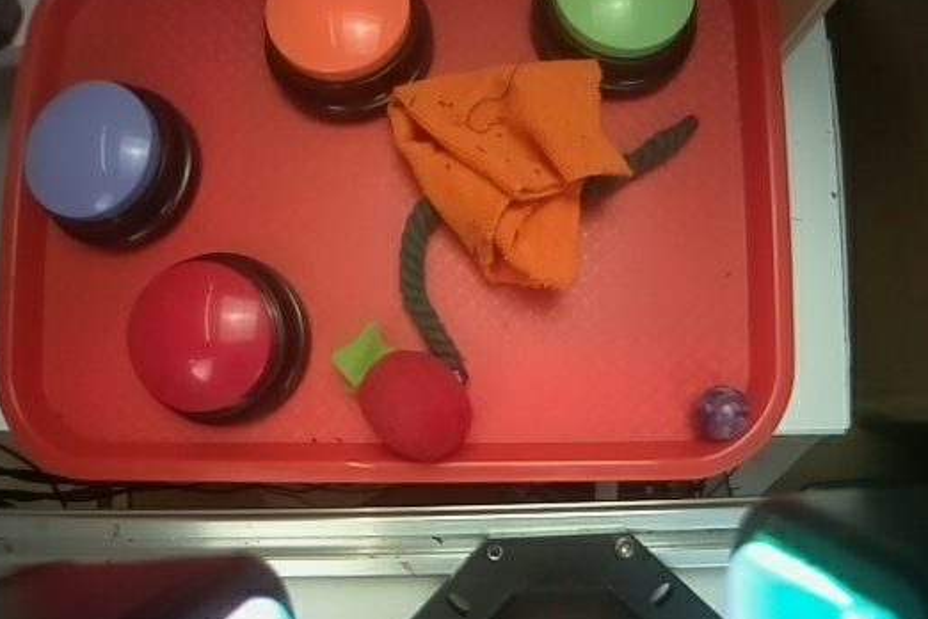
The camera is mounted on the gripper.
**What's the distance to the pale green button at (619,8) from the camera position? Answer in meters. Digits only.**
0.269

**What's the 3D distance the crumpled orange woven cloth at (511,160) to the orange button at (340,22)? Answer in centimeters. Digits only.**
11.1

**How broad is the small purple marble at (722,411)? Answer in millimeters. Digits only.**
27

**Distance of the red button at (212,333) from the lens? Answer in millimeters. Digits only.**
270

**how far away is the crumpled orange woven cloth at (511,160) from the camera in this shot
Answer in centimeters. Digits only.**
26.6

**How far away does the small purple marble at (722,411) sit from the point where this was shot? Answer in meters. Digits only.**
0.286

